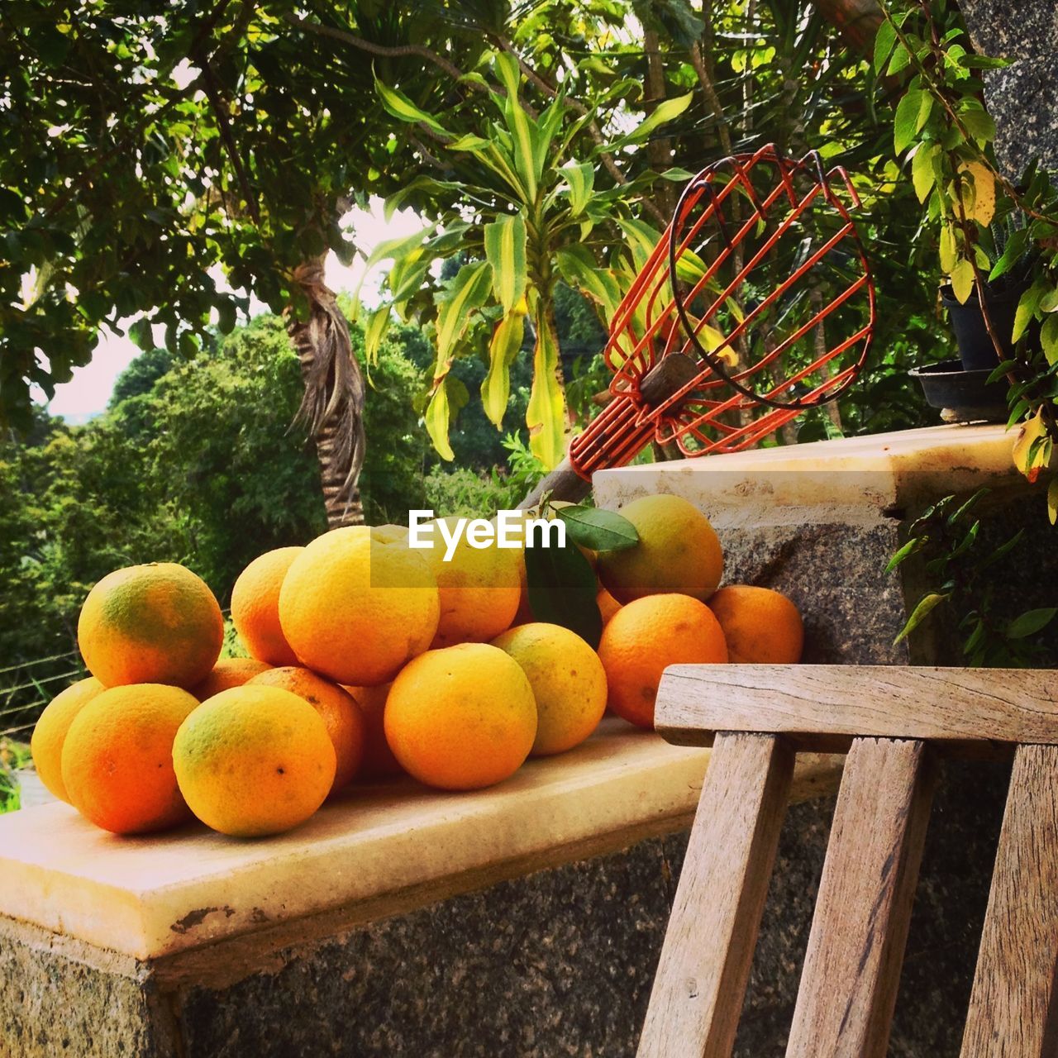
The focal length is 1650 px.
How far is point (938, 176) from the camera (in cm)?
73.4
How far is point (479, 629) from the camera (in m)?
0.824
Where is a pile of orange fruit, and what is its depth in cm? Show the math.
Pixel: (376, 669)
Edge pixels: (37, 733), (783, 596)
Size in pixels = sqrt((783 - 37)^2 + (733 - 596)^2) = 758 px
True size ≈ 35.2 cm
Distance = focal length * true size / size in pixels = 1650 * 35.2 / 758 = 76.6 cm
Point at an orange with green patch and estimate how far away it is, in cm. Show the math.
Pixel: (150, 626)
Edge pixels: (78, 631), (223, 623)
Size in pixels = sqrt((223 - 78)^2 + (631 - 623)^2) = 145 px
True size ≈ 6.8 cm
Distance = focal length * true size / size in pixels = 1650 * 6.8 / 145 = 77.4 cm
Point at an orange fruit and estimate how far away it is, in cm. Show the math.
Pixel: (358, 607)
Edge pixels: (279, 597), (438, 616)
Size in pixels = sqrt((438 - 279)^2 + (616 - 597)^2) = 160 px
True size ≈ 7.4 cm
Distance = focal length * true size / size in pixels = 1650 * 7.4 / 160 = 76.3 cm
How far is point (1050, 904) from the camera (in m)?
0.589
